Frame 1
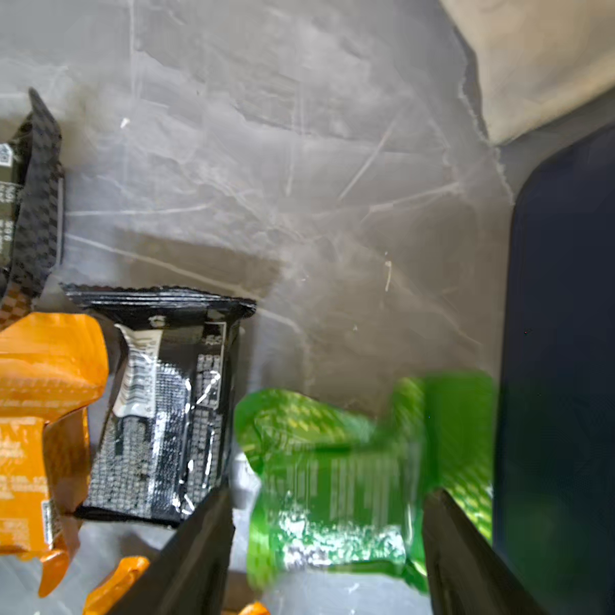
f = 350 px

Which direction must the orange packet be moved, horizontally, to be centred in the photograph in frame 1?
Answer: right
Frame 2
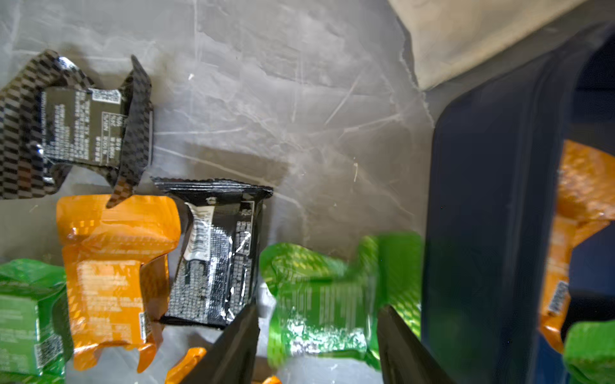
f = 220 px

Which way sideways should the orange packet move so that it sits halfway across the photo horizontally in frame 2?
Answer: right
